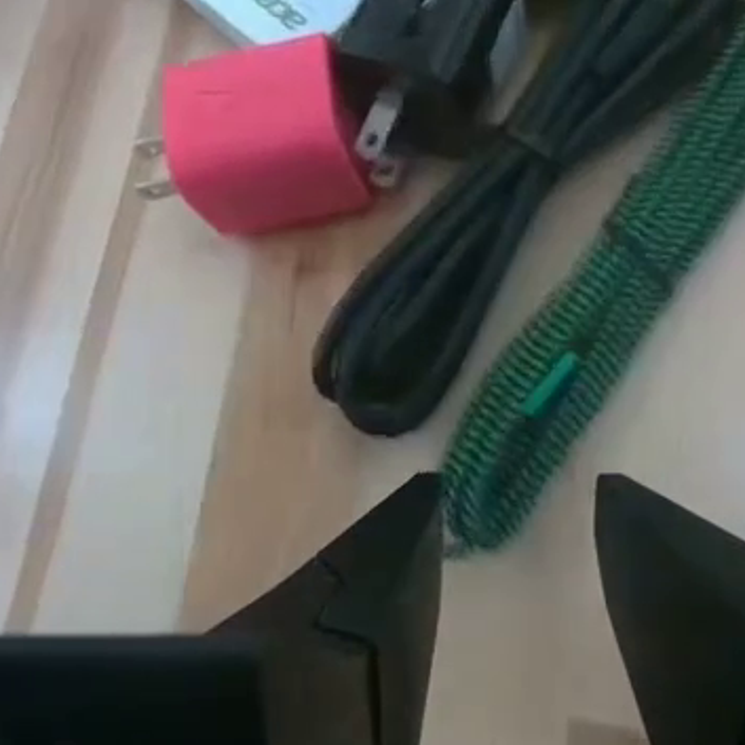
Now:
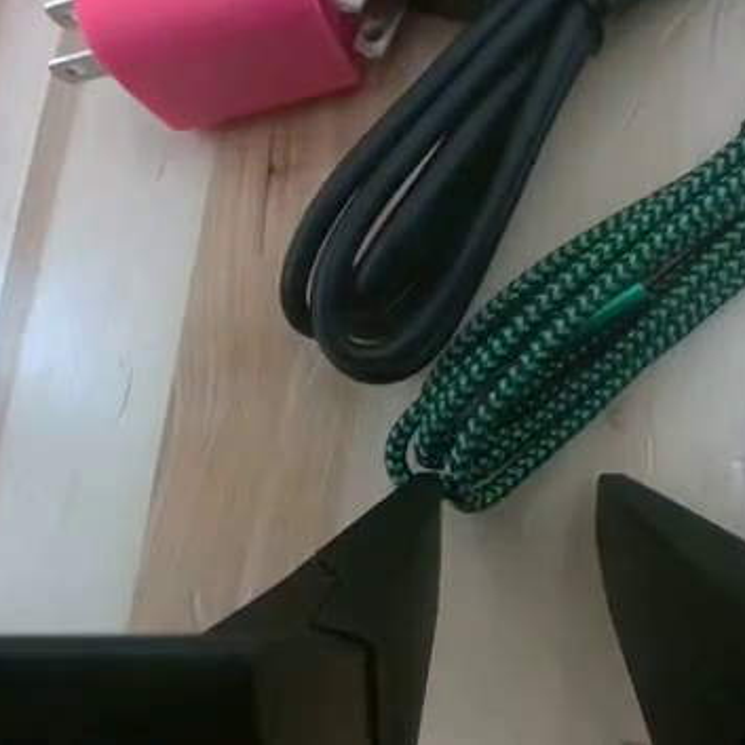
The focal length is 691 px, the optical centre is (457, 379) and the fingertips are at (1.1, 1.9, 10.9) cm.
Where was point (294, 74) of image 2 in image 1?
[321, 198]
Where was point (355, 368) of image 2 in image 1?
[369, 425]
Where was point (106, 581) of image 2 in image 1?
[157, 596]
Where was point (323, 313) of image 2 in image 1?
[346, 384]
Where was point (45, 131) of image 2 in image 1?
[115, 237]
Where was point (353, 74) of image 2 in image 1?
[368, 198]
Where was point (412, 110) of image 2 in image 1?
[415, 235]
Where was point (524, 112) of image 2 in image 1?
[499, 238]
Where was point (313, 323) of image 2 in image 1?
[336, 391]
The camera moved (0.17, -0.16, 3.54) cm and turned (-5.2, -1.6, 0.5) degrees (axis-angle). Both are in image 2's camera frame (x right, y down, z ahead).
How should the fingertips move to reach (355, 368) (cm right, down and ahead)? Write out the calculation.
Match in image 1: (369, 425)
Lens distortion: small
Corrected for the turn = (369, 425) rotated by (5.2, 1.6, -0.5) degrees = (389, 363)
Disparity in x = 389 - 355 = 34 px
Pixels from centre = 389 - 457 = -68 px
Depth = (focal length * move right - pixels from centre * move ahead) / disparity = (691 * 0.17 - (-68) * 3.54) / 34 = (117.47 - (-240.72)) / 34 = 358.19 / 34 = 10.5 cm
Right of the camera = (x - centre x) * depth / focal length = (355 - 457) * 10.5 / 691 = -1.5 cm
Down from the camera = (y - centre y) * depth / focal length = (368 - 379) * 10.5 / 691 = -0.2 cm
From the fingertips = (right, down, depth) - fingertips = (-1.5, -0.2, 10.5) - (1.1, 1.9, 10.9) = (-2.6, -2.1, -0.4) cm
Between the fingers? no
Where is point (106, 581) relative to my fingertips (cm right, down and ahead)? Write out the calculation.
Match in image 1: (157, 596)
Lens distortion: small
Corrected for the turn = (157, 596) rotated by (5.2, 1.6, -0.5) degrees = (188, 529)
Disparity in x = 188 - 106 = 82 px
Pixels from centre = 188 - 457 = -269 px
Depth = (focal length * move right - pixels from centre * move ahead) / disparity = (691 * 0.17 - (-269) * 3.54) / 82 = (117.47 - (-952.26)) / 82 = 1069.73 / 82 = 13.0 cm
Right of the camera = (x - centre x) * depth / focal length = (106 - 457) * 13.0 / 691 = -6.6 cm
Down from the camera = (y - centre y) * depth / focal length = (581 - 379) * 13.0 / 691 = 3.8 cm
From the fingertips = (right, down, depth) - fingertips = (-6.6, 3.8, 13.0) - (1.1, 1.9, 10.9) = (-7.7, 1.9, 2.1) cm
Between the fingers? no
